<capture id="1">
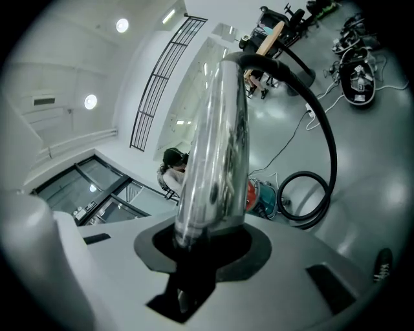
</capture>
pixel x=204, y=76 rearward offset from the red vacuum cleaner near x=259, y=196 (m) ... 3.88
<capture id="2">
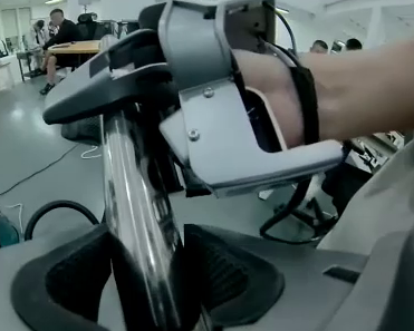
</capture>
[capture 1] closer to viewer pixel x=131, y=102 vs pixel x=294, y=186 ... pixel x=294, y=186
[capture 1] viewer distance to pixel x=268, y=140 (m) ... 1.32
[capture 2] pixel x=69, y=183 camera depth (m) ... 0.90
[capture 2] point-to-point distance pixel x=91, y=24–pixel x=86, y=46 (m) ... 1.36
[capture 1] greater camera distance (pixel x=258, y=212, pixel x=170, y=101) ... pixel x=170, y=101
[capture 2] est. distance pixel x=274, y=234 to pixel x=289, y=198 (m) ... 0.41
